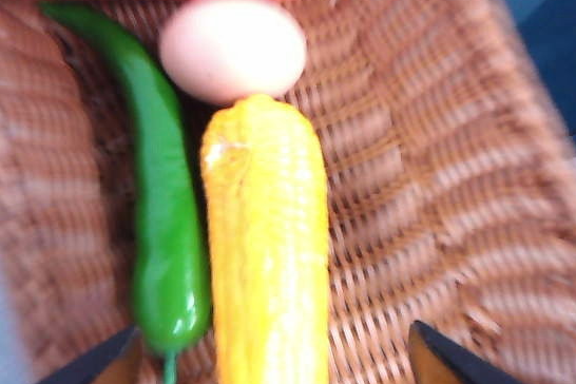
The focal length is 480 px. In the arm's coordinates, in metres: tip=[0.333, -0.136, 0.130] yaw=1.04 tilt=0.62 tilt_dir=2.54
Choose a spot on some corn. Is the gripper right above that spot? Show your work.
Corn: at (263, 170)
Spot straight below the gripper: (273, 339)
Offset right in the picture ≈ -0.004 m
Offset up in the picture ≈ 0.060 m
Picture right, in the arm's axes = (cos(yaw), sin(yaw)) = (cos(1.04), sin(1.04)) = (0.506, 0.862)
Picture up, in the arm's axes = (-sin(yaw), cos(yaw)) = (-0.862, 0.506)
Move = offset right × picture right + offset up × picture up = -0.004 × (0.506, 0.862) + 0.060 × (-0.862, 0.506) = (-0.054, 0.027) m
New position = tip + move = (0.333, -0.136) + (-0.054, 0.027) = (0.279, -0.109) m
Distance to move = √((-0.054)² + 0.027²) = 0.060 m
Lined up (within 0.02 m)? 0.060 ≥ 0.02, so no
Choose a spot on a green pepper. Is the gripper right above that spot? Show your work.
Green pepper: at (171, 273)
Spot straight below the gripper: (273, 339)
Offset right in the picture ≈ -0.039 m
Offset up in the picture ≈ 0.025 m
Picture right, in the arm's axes = (cos(yaw), sin(yaw)) = (cos(1.04), sin(1.04)) = (0.506, 0.862)
Picture up, in the arm's axes = (-sin(yaw), cos(yaw)) = (-0.862, 0.506)
Move = offset right × picture right + offset up × picture up = -0.039 × (0.506, 0.862) + 0.025 × (-0.862, 0.506) = (-0.041, -0.021) m
New position = tip + move = (0.333, -0.136) + (-0.041, -0.021) = (0.292, -0.157) m
Distance to move = √((-0.041)² + (-0.021)²) = 0.046 m
Lined up (within 0.02 m)? 0.046 ≥ 0.02, so no
